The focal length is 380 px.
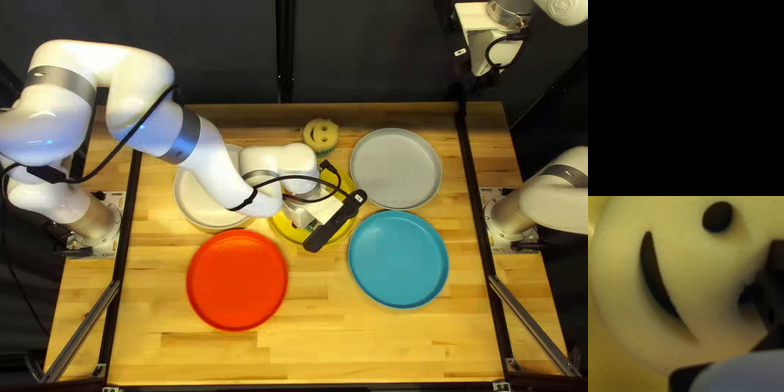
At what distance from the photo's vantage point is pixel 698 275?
0.16m

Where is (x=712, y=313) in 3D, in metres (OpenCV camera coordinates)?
(0.011, 0.008, 0.169)

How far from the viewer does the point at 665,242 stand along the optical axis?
160 millimetres

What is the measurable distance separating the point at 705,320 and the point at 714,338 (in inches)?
0.40

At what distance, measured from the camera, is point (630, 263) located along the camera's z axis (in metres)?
0.16

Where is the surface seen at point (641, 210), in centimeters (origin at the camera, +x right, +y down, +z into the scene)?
(-1.9, -3.5, 15.7)

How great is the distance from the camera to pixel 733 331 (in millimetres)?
172

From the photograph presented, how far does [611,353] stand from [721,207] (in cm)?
10.5

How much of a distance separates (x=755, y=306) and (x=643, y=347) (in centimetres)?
5.3

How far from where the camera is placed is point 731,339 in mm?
173

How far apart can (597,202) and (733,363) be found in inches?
4.99

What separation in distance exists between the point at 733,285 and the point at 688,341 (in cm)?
3.3

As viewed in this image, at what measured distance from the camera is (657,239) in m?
0.16

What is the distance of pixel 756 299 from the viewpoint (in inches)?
6.11

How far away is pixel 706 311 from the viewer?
0.552 feet

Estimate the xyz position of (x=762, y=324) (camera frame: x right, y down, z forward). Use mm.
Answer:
(32, 13, 171)

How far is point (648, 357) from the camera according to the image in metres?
0.18

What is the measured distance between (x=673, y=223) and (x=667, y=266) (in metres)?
0.02
